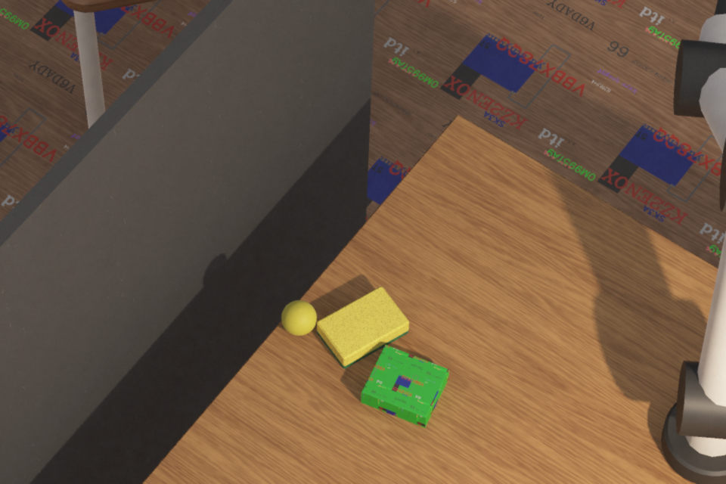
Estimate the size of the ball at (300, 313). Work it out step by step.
True span: about 4.1 cm
Opposite edges: (291, 333), (306, 302)
Span in the image = sqrt((306 - 291)^2 + (333 - 302)^2) = 34 px
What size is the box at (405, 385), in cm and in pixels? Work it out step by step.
True span: about 8.6 cm
Opposite edges: (371, 372), (438, 399)
Span in the image = sqrt((438 - 371)^2 + (399 - 372)^2) = 72 px
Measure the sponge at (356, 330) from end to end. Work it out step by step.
True span: about 10.0 cm
Opposite edges: (327, 347), (398, 307)
Span in the image = sqrt((398 - 327)^2 + (347 - 307)^2) = 81 px
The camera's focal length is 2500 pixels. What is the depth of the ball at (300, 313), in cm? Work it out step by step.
Depth = focal length * true span / span in the image = 2500 * 4.1 / 34 = 301.5 cm
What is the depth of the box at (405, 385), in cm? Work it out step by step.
Depth = focal length * true span / span in the image = 2500 * 8.6 / 72 = 298.6 cm
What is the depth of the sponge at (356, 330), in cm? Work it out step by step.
Depth = focal length * true span / span in the image = 2500 * 10.0 / 81 = 308.6 cm
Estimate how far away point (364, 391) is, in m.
2.969
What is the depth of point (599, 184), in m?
3.899
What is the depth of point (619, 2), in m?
4.088
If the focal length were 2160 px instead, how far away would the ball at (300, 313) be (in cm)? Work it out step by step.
Depth = focal length * true span / span in the image = 2160 * 4.1 / 34 = 260.5 cm
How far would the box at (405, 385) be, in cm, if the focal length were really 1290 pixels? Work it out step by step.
Depth = focal length * true span / span in the image = 1290 * 8.6 / 72 = 154.1 cm
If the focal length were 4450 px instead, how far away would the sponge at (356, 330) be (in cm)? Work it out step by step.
Depth = focal length * true span / span in the image = 4450 * 10.0 / 81 = 549.4 cm
